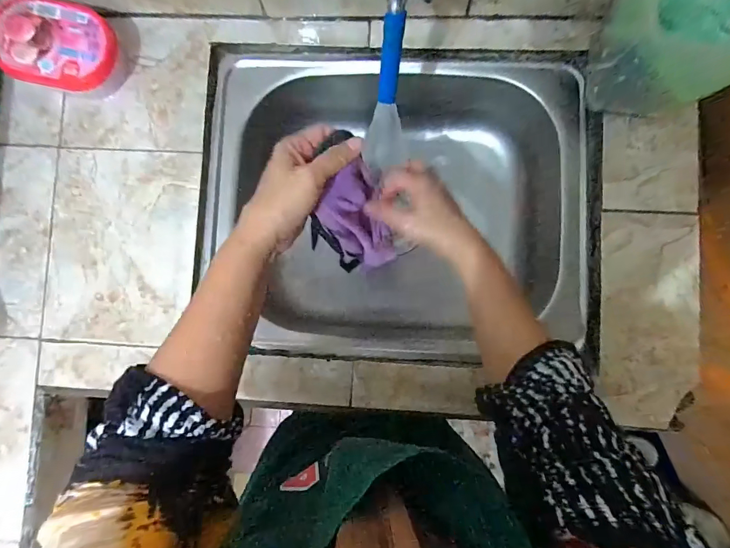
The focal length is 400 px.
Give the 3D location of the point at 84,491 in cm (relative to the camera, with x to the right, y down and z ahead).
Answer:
(-18.8, 14.6, 26.5)

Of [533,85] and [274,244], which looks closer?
[274,244]

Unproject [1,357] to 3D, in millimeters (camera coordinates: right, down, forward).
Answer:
(-462, 107, 503)

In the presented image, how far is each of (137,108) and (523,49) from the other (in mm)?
501

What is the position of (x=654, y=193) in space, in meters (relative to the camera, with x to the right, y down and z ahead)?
(0.353, -0.098, 0.483)

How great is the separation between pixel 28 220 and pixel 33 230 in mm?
14

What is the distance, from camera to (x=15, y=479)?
0.496 m

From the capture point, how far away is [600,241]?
1.553 ft

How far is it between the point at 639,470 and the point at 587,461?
0.113ft

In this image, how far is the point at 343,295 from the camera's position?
2.115ft

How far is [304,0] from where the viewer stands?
492 millimetres

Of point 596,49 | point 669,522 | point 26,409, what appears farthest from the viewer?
point 26,409

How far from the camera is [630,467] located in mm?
295

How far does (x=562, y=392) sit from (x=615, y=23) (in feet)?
1.282

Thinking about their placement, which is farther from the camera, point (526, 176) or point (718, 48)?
point (526, 176)

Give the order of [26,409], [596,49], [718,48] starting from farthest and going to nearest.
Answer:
[26,409]
[596,49]
[718,48]

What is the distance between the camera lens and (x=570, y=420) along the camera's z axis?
1.051ft

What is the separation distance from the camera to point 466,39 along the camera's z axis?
1.655ft

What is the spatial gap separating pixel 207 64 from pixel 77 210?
0.831 feet

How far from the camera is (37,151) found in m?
0.520

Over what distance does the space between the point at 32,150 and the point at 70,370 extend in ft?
0.956

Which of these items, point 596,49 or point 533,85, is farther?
point 533,85

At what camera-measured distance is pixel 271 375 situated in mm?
483
